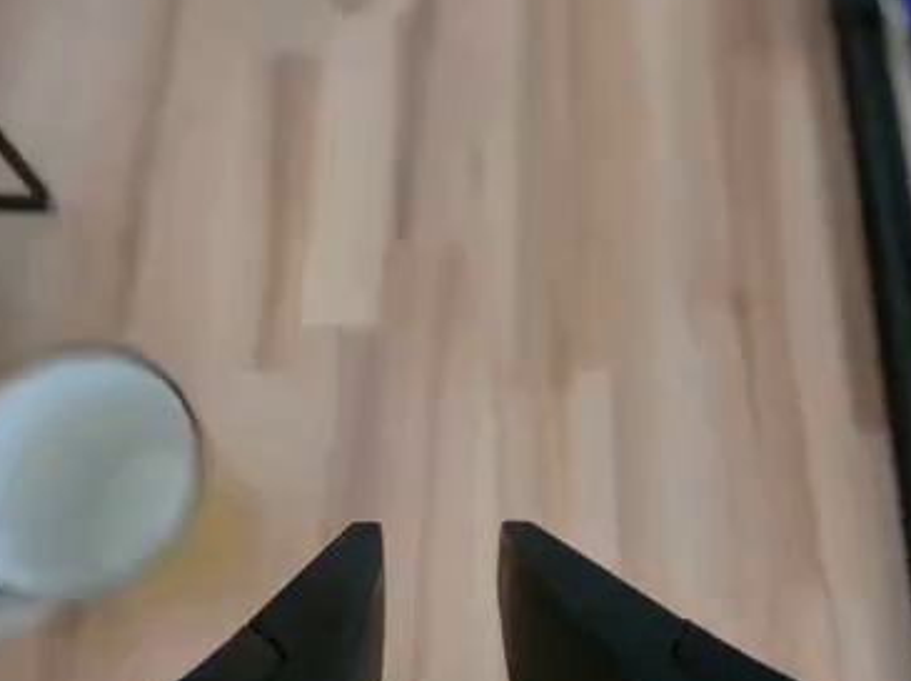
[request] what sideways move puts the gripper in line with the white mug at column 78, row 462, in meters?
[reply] Estimate: 0.126 meters left.
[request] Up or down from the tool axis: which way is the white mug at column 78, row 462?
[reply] Go down.
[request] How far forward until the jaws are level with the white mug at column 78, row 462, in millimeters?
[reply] About 186 millimeters, forward only.
